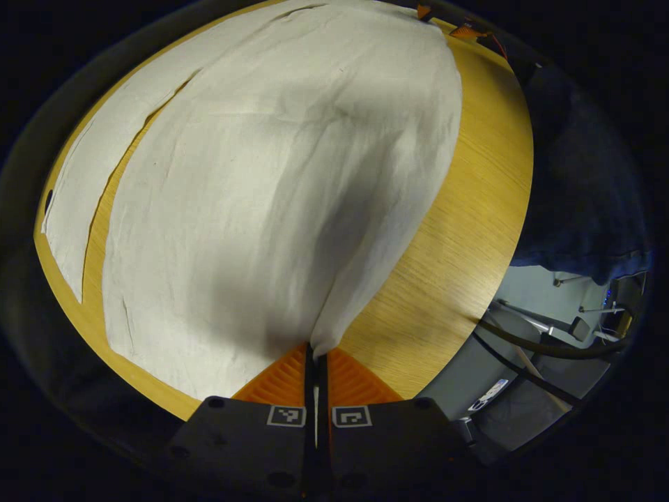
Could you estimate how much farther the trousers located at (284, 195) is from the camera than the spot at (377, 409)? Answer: The trousers located at (284, 195) are 2.7 in farther back.
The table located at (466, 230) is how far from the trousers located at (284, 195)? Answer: I get 4.8 in.
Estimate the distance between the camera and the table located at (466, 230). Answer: That's 5.2 in.
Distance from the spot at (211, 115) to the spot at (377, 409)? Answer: About 8.8 in.
